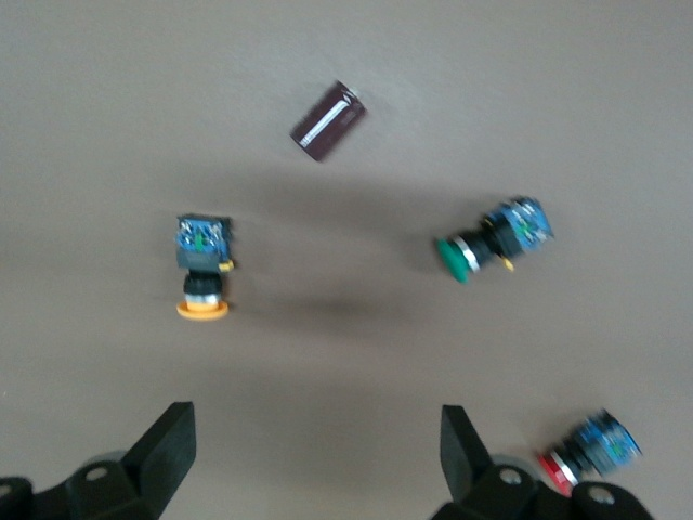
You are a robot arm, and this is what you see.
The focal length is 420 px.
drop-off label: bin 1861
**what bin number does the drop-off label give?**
bin 1861

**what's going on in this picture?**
a black gripper is over a plain greyish surface with a few small parts with coloured caps and a dark block with a pale stripe scattered on it.

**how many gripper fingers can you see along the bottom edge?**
two

**So how long's the red-capped switch near 589,454? Measure in centimetres.**
About 7.8 cm, I think.

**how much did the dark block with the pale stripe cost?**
can't tell its price from a photo.

